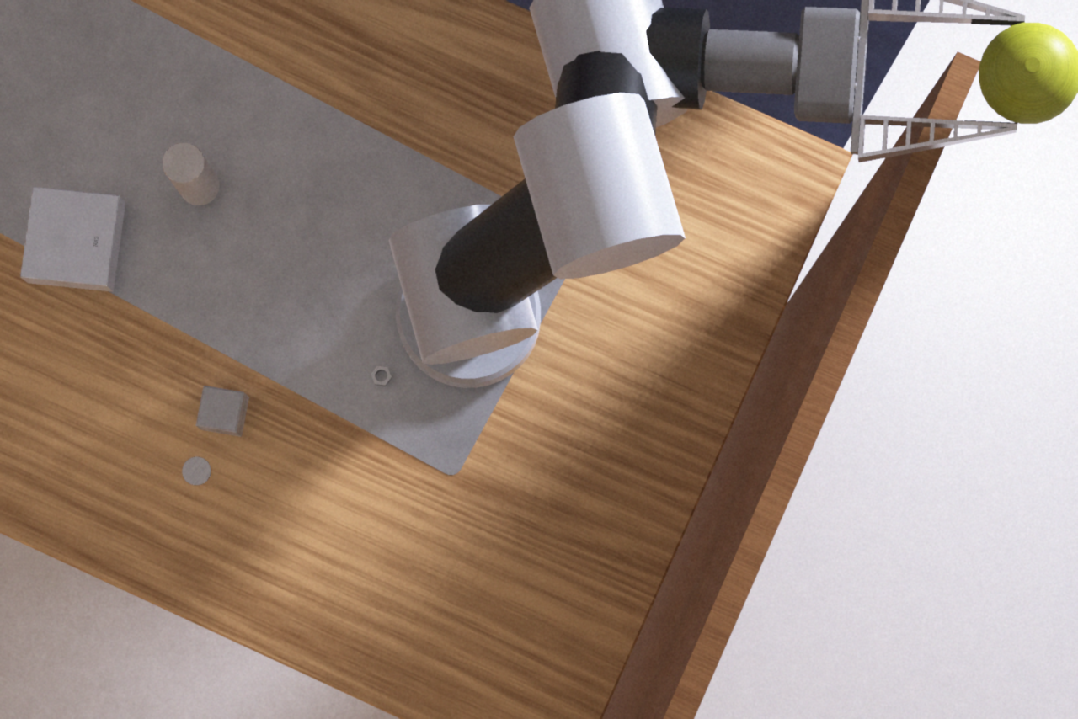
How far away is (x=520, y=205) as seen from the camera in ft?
4.966

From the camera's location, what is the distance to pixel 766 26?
2246mm

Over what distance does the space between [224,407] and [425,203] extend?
0.257 metres

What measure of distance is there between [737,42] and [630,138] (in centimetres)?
13.6

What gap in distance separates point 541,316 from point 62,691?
1.127 m

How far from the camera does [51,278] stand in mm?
1829

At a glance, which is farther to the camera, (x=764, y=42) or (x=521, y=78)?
(x=521, y=78)

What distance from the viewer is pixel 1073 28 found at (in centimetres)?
281.1

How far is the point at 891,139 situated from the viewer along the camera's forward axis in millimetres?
2788

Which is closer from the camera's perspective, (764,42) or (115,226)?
(764,42)

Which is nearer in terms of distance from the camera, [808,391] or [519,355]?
[808,391]

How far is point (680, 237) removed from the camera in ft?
4.825

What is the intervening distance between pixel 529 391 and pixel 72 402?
1.324 ft

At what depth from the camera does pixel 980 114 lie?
9.165 ft

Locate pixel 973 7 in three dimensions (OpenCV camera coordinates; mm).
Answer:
(315, -256, 1516)

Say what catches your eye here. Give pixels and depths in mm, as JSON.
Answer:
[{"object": "coin", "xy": [196, 471], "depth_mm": 1833}, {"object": "cube", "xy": [222, 411], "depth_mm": 1807}]

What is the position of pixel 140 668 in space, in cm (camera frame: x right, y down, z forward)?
(-51.2, 39.6, 268.4)

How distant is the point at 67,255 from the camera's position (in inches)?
72.13
